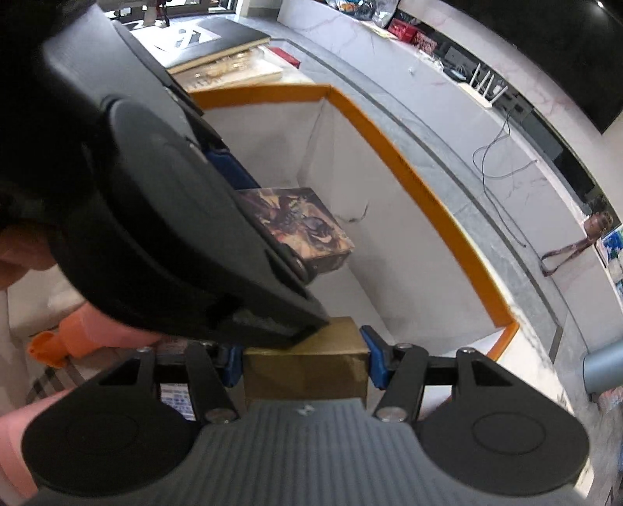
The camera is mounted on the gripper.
Depth estimate for the squat olive-gold cardboard gift box located at (308, 370), please.
approx. 0.110 m
Of the orange cap located at (78, 335) and the point at (313, 141), is the latter farther from the camera? Answer yes or no.
yes
How far does the point at (383, 26) lie from the point of view of this shot?
approx. 1.354 m
